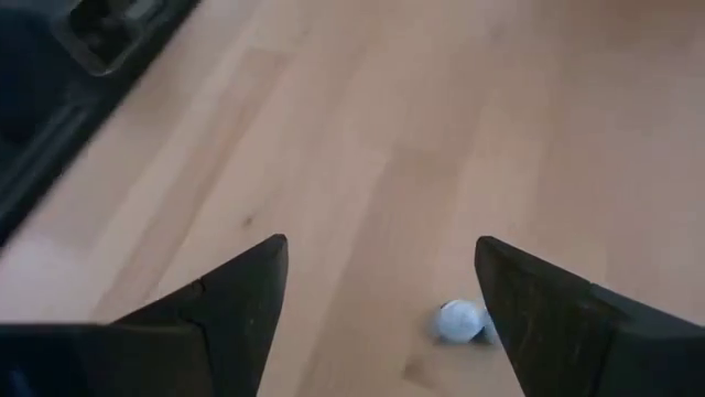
Q: To get my fingers lined up with the white cap located at (457, 321), which way and how far do I move sideways?
A: Close to 35 millimetres to the right.
Q: Tell me how much farther the gripper must advance to line up with the white cap located at (457, 321).
A: Roughly 28 millimetres ahead of the tips.
Q: Along the gripper frame's vertical axis, how far is the white cap located at (457, 321) from where the gripper points?
A: Jog 48 millimetres down.
